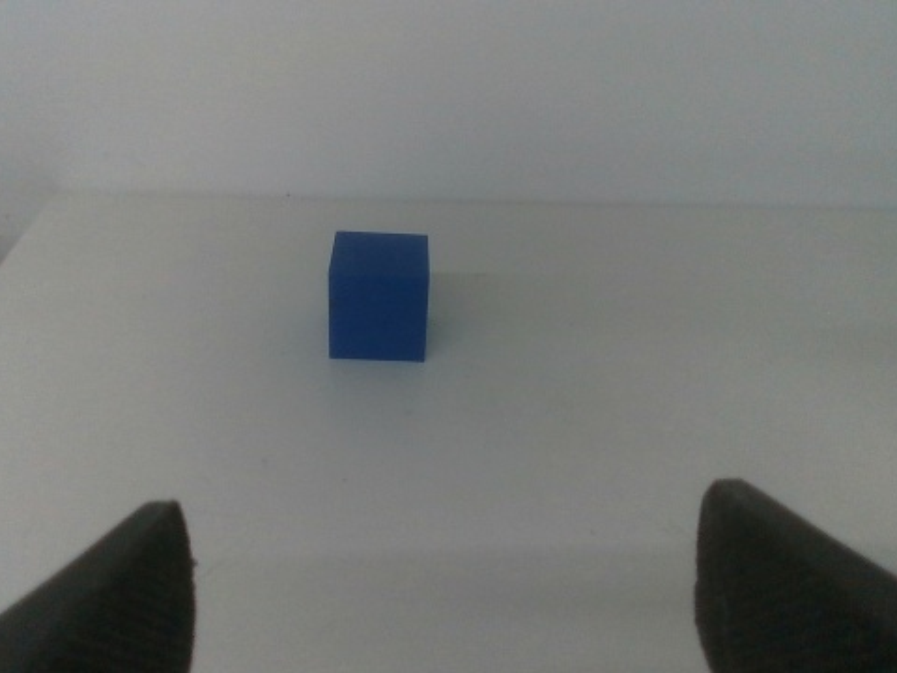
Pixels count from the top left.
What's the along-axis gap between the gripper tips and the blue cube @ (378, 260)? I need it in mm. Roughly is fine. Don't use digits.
Three hundred nine millimetres.
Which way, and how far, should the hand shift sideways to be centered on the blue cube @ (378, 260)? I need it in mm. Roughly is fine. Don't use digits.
Twenty-seven millimetres left.
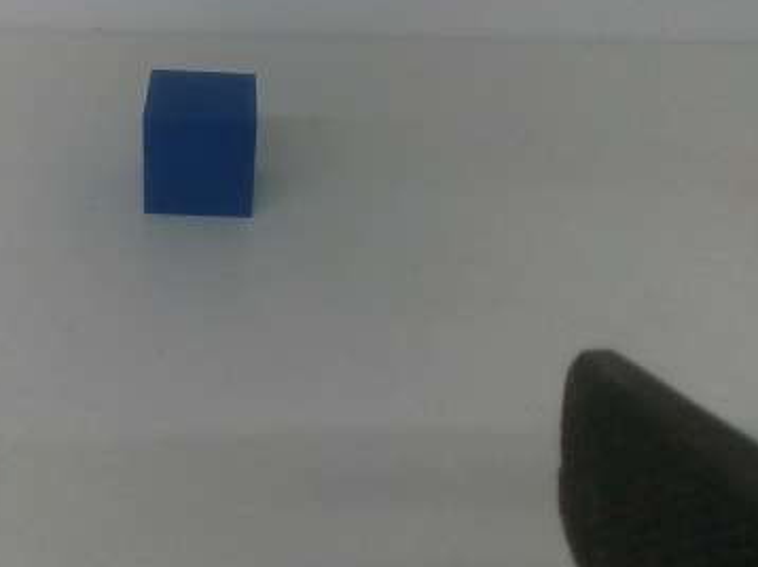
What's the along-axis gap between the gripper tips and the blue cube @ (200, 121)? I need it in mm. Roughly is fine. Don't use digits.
Two hundred ninety-two millimetres.
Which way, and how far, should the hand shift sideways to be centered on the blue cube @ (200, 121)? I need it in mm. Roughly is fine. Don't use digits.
Twenty-six millimetres left.
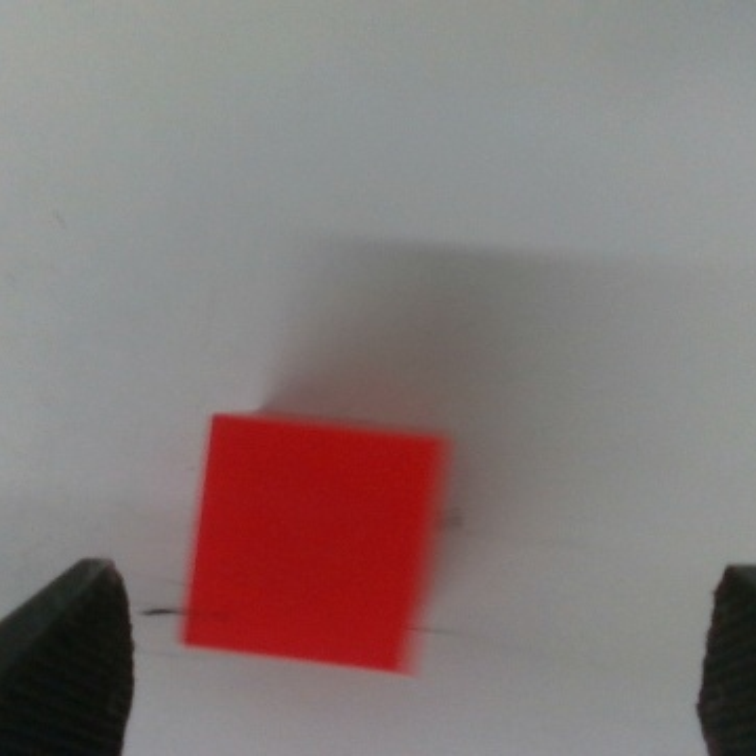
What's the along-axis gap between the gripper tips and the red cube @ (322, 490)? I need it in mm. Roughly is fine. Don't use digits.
Seventy-three millimetres.
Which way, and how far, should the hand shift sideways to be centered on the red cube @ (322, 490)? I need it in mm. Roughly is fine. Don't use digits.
Sixteen millimetres left.
